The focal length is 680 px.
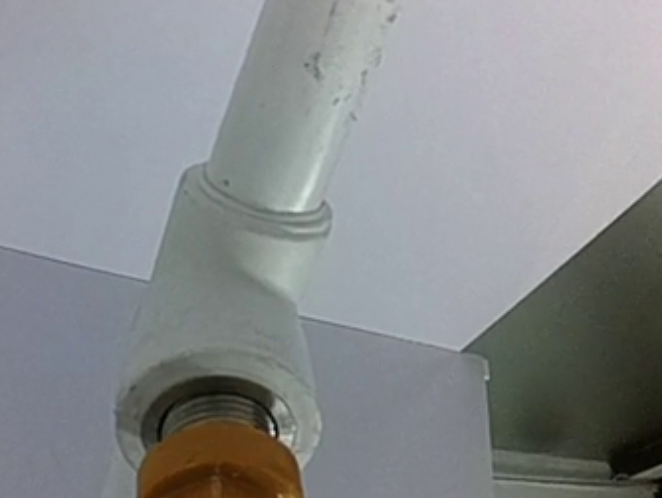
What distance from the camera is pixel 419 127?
62.8 centimetres

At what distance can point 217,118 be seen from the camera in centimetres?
61.0

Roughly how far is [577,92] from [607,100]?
36 mm

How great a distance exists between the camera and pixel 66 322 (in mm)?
758

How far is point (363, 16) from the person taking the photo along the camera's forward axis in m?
0.124

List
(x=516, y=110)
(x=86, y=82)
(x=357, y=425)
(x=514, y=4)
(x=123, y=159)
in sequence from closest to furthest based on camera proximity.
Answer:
(x=514, y=4) → (x=86, y=82) → (x=516, y=110) → (x=123, y=159) → (x=357, y=425)

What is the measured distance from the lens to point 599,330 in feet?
3.494

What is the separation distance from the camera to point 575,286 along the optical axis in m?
0.957

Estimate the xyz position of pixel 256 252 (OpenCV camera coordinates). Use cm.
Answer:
(-1.5, 0.1, 13.6)

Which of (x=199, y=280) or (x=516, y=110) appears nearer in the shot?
(x=199, y=280)

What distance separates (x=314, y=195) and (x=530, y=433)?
4.823ft

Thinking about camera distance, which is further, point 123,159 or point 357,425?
point 357,425

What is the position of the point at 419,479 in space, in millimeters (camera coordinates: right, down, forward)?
(121, 302, 857)

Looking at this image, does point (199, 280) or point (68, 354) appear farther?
point (68, 354)

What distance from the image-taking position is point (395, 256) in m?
0.799

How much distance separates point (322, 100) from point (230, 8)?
1.379 ft

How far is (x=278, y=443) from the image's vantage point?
10.9cm

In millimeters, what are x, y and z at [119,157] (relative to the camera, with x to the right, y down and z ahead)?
(-210, -92, 649)

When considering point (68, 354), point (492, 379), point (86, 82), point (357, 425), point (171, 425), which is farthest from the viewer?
point (492, 379)

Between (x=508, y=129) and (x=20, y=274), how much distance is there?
1.908ft

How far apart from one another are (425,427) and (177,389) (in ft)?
2.740

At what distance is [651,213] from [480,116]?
345mm

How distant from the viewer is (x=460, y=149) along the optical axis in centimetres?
65.5
